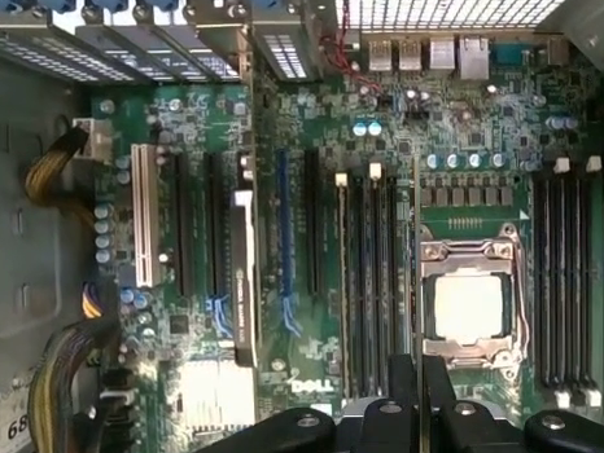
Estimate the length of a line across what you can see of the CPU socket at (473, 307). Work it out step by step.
Actual size ~ 8.1 cm
Edge pixels: (470, 241), (476, 366)
Size in pixels = sqrt((476 - 470)**2 + (366 - 241)**2) = 125 px
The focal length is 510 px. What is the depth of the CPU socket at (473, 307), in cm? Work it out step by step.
Depth = focal length * actual size / size in pixels = 510 * 8.1 / 125 = 33.0 cm
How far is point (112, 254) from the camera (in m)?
0.314
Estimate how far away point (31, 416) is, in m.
0.237
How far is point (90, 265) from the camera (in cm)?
31.7
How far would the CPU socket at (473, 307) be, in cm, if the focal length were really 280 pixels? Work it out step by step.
Depth = focal length * actual size / size in pixels = 280 * 8.1 / 125 = 18.1 cm
